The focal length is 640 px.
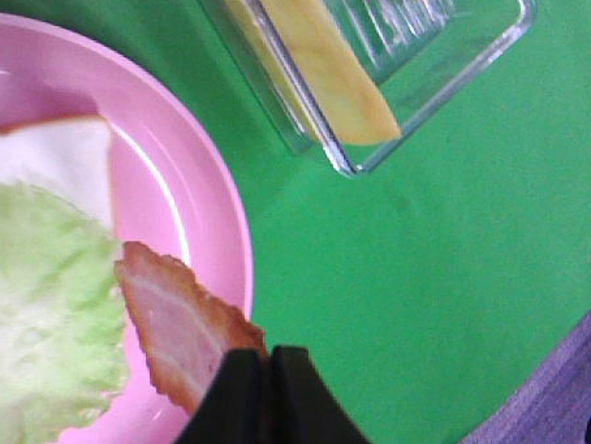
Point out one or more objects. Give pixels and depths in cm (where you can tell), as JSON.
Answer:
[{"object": "floor", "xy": [576, 397], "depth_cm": 165.8}, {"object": "bacon", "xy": [178, 324]}]

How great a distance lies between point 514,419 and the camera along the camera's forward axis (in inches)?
60.74

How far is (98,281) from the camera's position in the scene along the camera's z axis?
237 millimetres

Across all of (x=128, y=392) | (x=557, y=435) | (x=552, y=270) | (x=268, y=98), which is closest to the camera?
(x=128, y=392)

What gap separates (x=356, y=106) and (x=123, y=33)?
0.101m

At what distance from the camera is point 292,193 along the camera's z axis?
0.311 meters

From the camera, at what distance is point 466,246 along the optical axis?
0.382 metres

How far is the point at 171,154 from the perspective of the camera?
0.843 feet

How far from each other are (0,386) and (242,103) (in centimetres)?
15.4

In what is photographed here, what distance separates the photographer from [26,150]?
0.221m

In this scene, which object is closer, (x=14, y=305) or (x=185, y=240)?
(x=14, y=305)

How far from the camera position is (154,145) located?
0.255m

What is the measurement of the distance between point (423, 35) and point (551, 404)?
4.863 ft

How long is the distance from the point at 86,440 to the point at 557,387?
5.128 ft

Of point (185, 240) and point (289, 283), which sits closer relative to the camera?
point (185, 240)

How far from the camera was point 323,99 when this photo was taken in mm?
249

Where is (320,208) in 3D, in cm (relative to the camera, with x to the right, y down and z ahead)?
(1.3, -0.7, 32.2)

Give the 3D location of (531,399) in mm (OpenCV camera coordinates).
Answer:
(558, 420, 1565)
